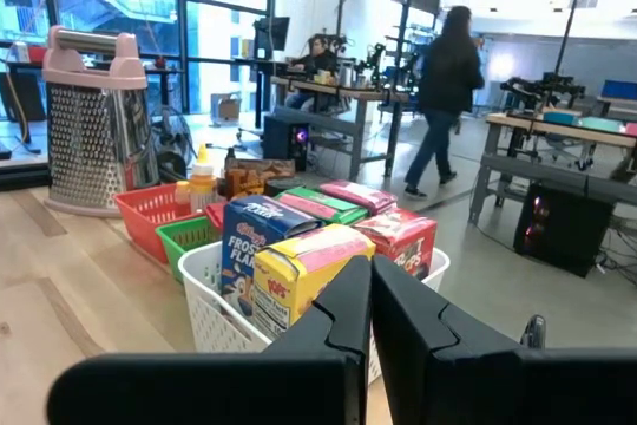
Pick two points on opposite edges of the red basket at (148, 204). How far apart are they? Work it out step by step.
Physical span ≈ 9.0 cm
Opposite edges: (132, 239), (175, 184)
Apparent span = √((175 - 132)² + (239 - 184)²) = 70 px
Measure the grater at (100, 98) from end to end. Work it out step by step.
Physical span ≈ 25.2 cm
Opposite edges: (99, 35), (102, 216)
Apparent span = √((102 - 99)² + (216 - 35)²) = 181 px
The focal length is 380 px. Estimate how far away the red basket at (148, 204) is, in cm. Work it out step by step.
Distance = focal length · physical span / apparent span = 380 · 9.0 / 70 = 48.9 cm
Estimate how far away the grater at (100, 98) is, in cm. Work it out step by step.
Distance = focal length · physical span / apparent span = 380 · 25.2 / 181 = 52.9 cm
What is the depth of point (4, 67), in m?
3.078
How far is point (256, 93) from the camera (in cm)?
364.2
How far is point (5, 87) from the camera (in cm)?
311.0
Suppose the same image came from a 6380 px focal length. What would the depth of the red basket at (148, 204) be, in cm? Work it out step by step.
Distance = focal length · physical span / apparent span = 6380 · 9.0 / 70 = 820.3 cm
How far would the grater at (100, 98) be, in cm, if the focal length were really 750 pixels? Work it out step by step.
Distance = focal length · physical span / apparent span = 750 · 25.2 / 181 = 104.4 cm
